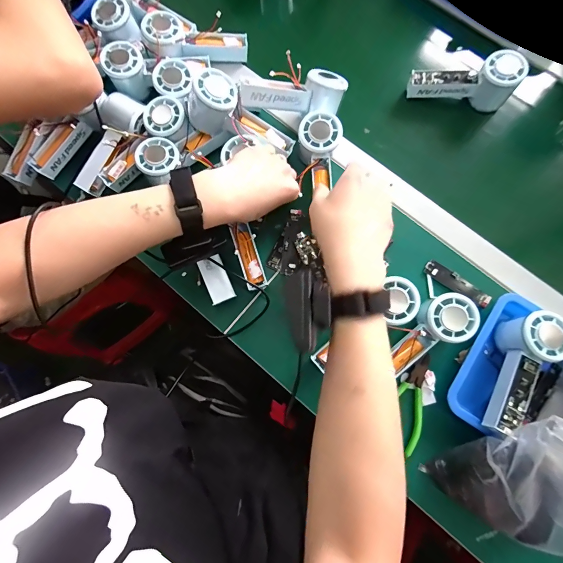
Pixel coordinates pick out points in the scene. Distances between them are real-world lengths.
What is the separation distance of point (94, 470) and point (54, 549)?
0.072m

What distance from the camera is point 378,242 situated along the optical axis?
30.0cm

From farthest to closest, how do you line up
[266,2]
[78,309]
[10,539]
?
1. [78,309]
2. [266,2]
3. [10,539]

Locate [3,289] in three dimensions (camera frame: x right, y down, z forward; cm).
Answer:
(-23.6, 0.7, 27.6)

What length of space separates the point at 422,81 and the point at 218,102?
31.1 centimetres

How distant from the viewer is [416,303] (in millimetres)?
384

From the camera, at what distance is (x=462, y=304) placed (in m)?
0.383

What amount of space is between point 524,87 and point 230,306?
1.155m

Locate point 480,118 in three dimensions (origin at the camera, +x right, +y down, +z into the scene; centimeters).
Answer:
(32.1, -26.3, 52.1)

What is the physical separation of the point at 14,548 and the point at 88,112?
1.590 ft

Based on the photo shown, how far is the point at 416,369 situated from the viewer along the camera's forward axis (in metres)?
0.423

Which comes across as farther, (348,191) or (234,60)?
(234,60)

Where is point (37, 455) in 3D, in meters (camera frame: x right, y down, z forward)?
(-0.178, 0.127, 0.235)

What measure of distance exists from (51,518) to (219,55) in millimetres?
593

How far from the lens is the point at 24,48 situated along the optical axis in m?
0.317

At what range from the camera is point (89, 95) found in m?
0.377

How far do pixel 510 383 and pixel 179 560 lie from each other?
38.7cm

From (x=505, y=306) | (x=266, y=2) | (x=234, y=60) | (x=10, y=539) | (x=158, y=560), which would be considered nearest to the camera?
(x=10, y=539)

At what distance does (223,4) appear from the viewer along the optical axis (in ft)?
2.877

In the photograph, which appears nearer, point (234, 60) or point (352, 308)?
point (352, 308)

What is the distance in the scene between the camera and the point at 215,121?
45.1 centimetres

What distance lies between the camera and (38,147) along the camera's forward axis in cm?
46.5

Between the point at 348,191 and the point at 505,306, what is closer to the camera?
the point at 348,191
